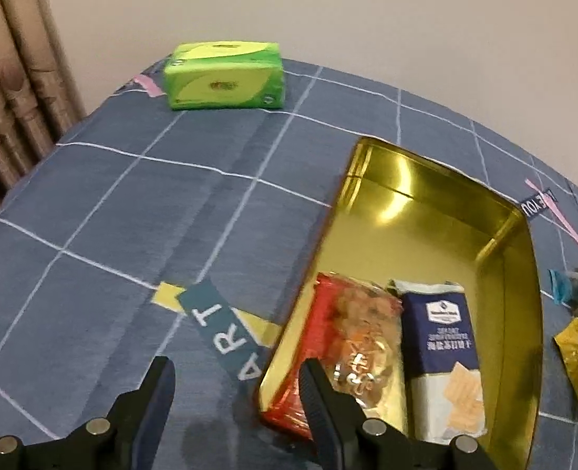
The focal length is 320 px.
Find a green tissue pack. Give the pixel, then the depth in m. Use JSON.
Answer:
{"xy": [224, 75], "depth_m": 0.325}

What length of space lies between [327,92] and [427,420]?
394mm

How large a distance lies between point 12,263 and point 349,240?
0.953ft

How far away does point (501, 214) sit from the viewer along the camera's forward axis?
0.855 ft

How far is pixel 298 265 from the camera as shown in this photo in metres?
0.235

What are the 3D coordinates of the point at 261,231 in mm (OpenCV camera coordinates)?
(-21, -3, 250)

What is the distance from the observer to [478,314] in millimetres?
229

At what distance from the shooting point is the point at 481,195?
0.258 meters

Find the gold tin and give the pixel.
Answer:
[520,315]

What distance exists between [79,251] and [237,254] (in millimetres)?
131

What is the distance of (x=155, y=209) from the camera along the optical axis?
254mm

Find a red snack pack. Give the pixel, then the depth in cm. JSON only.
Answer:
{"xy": [352, 351], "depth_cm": 16.0}

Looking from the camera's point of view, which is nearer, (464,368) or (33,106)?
(464,368)

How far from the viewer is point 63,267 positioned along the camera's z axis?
209mm

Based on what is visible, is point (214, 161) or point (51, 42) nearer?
point (214, 161)

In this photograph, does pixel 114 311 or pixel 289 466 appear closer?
pixel 289 466

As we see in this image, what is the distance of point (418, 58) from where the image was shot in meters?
0.414

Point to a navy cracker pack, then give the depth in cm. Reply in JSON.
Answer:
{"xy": [444, 351], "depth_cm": 18.7}

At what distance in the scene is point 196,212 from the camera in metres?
0.255

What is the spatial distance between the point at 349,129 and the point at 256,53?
5.46 inches

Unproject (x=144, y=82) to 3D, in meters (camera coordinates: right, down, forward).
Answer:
(-0.200, -0.232, 0.404)
